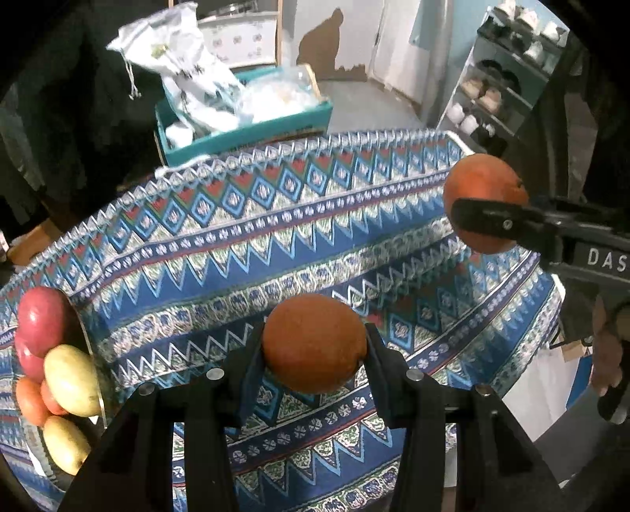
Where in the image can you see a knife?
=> no knife visible
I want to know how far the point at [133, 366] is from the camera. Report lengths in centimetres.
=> 15.6
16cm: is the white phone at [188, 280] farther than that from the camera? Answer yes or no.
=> no white phone in this image
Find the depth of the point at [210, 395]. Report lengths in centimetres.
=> 6.4
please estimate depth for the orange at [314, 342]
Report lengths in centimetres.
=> 8.8
